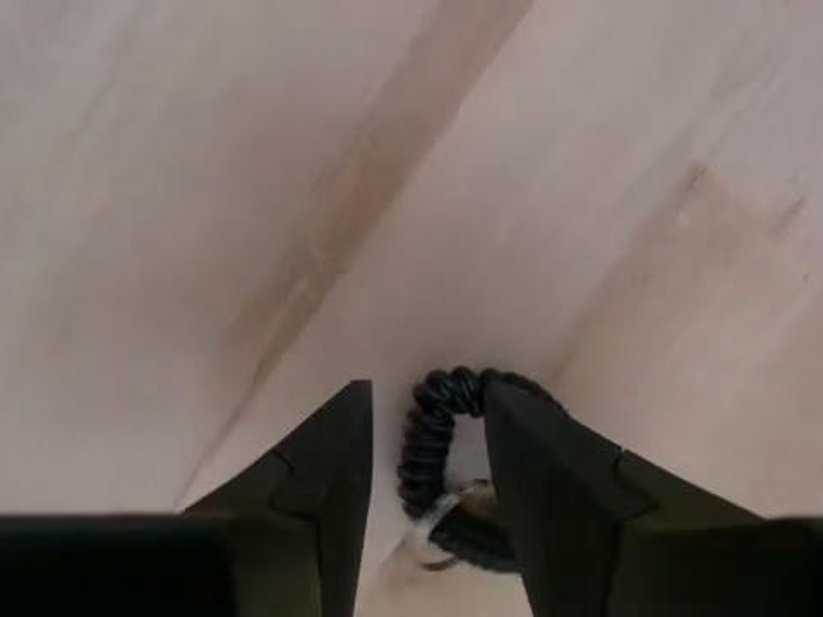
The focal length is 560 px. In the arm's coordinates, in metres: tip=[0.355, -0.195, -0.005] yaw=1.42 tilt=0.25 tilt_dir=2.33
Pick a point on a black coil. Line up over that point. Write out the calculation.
Black coil: at (448, 395)
Spot straight below the gripper: (433, 410)
Gap right in the image ≈ 0.003 m
Gap up in the image ≈ 0.003 m
Image right, in the arm's axes = (cos(yaw), sin(yaw)) = (cos(1.42), sin(1.42)) = (0.150, 0.989)
Image up, in the arm's axes = (-sin(yaw), cos(yaw)) = (-0.989, 0.150)
Move = gap right × image right + gap up × image up = 0.003 × (0.150, 0.989) + 0.003 × (-0.989, 0.150) = (-0.003, 0.003) m
Goal = tip + move = (0.355, -0.195) + (-0.003, 0.003) = (0.352, -0.192) m
Distance to move = √((-0.003)² + 0.003²) = 0.004 m
Lined up already (within 0.02 m)? 0.004 < 0.02, so yes
